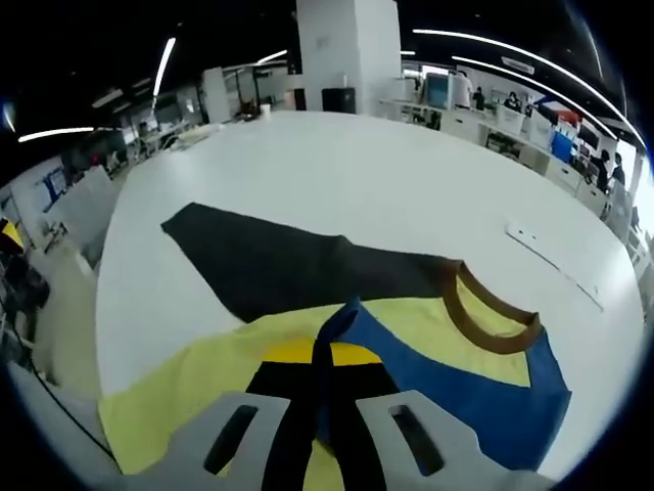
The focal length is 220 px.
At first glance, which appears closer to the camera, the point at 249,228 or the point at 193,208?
the point at 249,228

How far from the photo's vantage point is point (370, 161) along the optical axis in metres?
0.458

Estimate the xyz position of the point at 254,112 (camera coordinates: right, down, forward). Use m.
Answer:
(-0.455, -0.891, 1.184)

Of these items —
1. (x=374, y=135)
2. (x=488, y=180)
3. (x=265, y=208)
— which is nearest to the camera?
(x=265, y=208)

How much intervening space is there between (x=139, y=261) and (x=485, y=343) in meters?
0.480

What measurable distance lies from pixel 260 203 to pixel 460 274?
315 mm

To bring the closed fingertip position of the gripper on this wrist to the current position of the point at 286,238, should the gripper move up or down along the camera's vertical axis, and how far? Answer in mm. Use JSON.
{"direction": "up", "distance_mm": 65}

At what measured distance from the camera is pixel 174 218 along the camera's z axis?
1.136 feet

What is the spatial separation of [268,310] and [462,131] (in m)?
2.274

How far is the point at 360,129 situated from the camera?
70.8 cm

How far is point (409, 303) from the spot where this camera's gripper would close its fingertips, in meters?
0.094

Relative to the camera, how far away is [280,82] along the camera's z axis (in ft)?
14.587

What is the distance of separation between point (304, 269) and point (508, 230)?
329mm

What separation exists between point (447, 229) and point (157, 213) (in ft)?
1.837

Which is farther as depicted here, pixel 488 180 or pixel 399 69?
pixel 399 69

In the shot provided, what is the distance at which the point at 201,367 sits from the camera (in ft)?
0.490

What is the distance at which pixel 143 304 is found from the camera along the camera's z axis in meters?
0.204

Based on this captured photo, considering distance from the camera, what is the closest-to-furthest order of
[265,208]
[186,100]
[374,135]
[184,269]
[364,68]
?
[184,269] → [265,208] → [374,135] → [364,68] → [186,100]

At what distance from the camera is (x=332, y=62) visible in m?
2.009

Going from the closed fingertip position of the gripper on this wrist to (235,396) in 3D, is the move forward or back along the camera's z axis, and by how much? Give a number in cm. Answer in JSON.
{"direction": "back", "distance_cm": 7.5}

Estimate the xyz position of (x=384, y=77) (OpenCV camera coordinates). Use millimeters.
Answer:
(797, -2207, 2104)

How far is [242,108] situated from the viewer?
4.751 m

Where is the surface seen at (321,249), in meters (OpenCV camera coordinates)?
(-0.003, 0.003, 0.254)

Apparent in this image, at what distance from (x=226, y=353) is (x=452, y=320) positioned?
8.22 inches

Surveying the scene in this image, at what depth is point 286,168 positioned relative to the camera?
0.454 meters

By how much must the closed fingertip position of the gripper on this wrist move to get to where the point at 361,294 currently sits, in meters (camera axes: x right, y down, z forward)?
(0.025, -0.009, 0.076)

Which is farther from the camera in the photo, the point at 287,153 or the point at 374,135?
the point at 374,135
